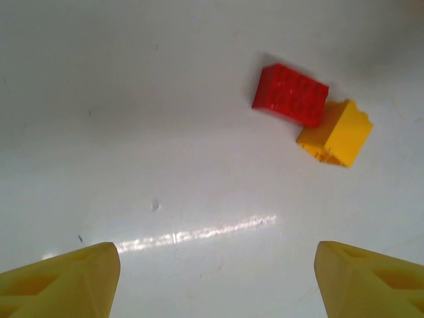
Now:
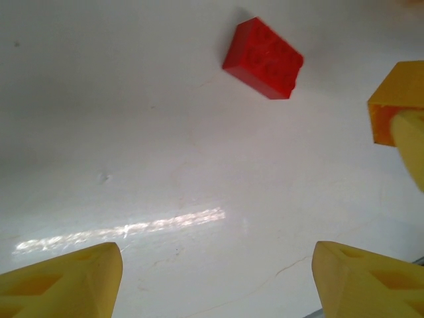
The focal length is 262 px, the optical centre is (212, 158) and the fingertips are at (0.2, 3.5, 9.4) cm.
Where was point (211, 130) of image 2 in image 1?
[244, 161]
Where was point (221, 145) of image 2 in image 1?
[254, 173]
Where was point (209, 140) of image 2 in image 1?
[242, 169]
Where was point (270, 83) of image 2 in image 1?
[296, 117]
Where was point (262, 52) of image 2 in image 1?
[286, 91]
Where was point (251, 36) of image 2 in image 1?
[274, 79]
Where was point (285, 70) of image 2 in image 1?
[310, 103]
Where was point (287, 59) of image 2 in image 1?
[311, 93]
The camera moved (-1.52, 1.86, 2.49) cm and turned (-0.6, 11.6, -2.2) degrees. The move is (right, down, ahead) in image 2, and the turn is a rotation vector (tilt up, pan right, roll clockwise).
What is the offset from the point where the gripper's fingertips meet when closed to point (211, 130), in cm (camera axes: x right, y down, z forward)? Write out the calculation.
Match in image 1: (244, 161)
Lens distortion: small
With the camera's turn undone = (244, 161) rotated by (0.6, -11.6, 2.2) degrees = (191, 158)
Parallax in y = 158 - 130 = 28 px
Pixels from centre = 158 - 158 = 0 px
Depth = (focal length * move down - pixels from centre * move ahead) / parallax = (262 * 1.86 - 0 * 2.49) / 28 = (487.32 - 0) / 28 = 487.32 / 28 = 17.4 cm
Right of the camera = (x - centre x) * depth / focal length = (211 - 212) * 17.4 / 262 = -0.1 cm
Down from the camera = (y - centre y) * depth / focal length = (130 - 158) * 17.4 / 262 = -1.9 cm
Offset = (right, down, depth) - fingertips = (-0.1, -1.9, 17.4) - (0.2, 3.5, 9.4) = (-0.3, -5.4, 8.0) cm
Would the fingertips close on that exact spot? no
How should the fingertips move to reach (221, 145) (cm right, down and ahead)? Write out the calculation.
Match in image 1: (254, 173)
Lens distortion: small
With the camera's turn undone = (254, 173) rotated by (0.6, -11.6, 2.2) degrees = (200, 171)
Parallax in y = 171 - 145 = 26 px
Pixels from centre = 171 - 158 = 13 px
Depth = (focal length * move down - pixels from centre * move ahead) / parallax = (262 * 1.86 - 13 * 2.49) / 26 = (487.32 - 32.37) / 26 = 454.95 / 26 = 17.5 cm
Right of the camera = (x - centre x) * depth / focal length = (221 - 212) * 17.5 / 262 = 0.6 cm
Down from the camera = (y - centre y) * depth / focal length = (145 - 158) * 17.5 / 262 = -0.9 cm
Offset = (right, down, depth) - fingertips = (0.6, -0.9, 17.5) - (0.2, 3.5, 9.4) = (0.4, -4.4, 8.1) cm
Would the fingertips close on that exact spot? no
